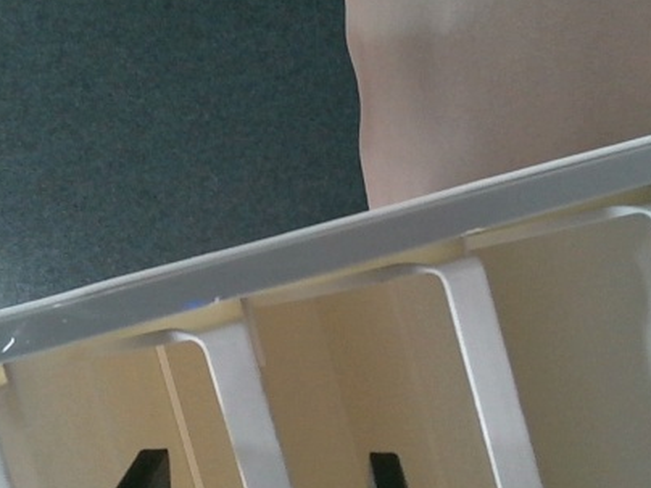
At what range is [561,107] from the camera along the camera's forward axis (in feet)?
0.89

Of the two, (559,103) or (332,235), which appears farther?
(559,103)

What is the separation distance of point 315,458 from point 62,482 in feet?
0.28

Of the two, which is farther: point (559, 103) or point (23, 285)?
point (23, 285)

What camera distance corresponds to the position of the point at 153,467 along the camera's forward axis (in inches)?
5.71

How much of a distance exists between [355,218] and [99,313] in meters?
0.07

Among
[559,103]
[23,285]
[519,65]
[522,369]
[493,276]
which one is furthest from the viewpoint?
[23,285]

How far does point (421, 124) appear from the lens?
0.43 meters

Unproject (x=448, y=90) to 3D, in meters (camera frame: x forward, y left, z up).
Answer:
(0.381, -0.074, 0.092)

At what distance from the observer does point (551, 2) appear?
0.858ft

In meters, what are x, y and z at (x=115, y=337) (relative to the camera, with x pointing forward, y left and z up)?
(0.153, 0.052, -0.023)

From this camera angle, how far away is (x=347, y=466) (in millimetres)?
216

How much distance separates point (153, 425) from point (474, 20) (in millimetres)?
257

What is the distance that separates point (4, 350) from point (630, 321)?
7.40 inches

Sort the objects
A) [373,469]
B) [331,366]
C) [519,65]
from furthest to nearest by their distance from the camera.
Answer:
[519,65], [331,366], [373,469]

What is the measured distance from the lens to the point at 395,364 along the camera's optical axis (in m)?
0.20

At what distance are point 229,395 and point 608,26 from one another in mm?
188

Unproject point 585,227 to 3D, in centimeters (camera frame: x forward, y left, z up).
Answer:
(19.6, -8.0, 0.5)

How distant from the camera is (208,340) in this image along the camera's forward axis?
0.519 ft

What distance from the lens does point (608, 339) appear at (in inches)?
8.57

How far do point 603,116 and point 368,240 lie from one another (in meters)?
0.14

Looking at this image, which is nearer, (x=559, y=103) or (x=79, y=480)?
(x=79, y=480)

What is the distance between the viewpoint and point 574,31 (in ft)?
0.82
